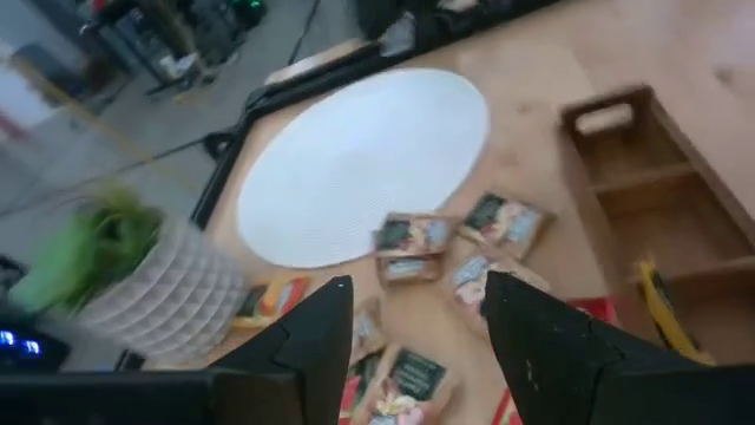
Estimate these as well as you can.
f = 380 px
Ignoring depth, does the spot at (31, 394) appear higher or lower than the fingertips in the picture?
Lower.
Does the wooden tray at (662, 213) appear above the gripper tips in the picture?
Yes.
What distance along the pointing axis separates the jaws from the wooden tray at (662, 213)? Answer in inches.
Roughly 7.1 inches.
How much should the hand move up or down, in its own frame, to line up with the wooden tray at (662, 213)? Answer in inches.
Down 1.6 inches.
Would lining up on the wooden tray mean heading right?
yes
